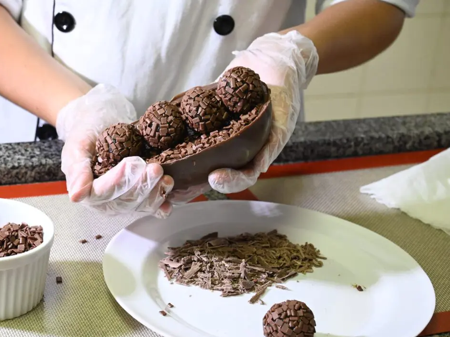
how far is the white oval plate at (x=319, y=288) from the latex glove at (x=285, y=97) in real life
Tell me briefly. I get 17.8 cm.
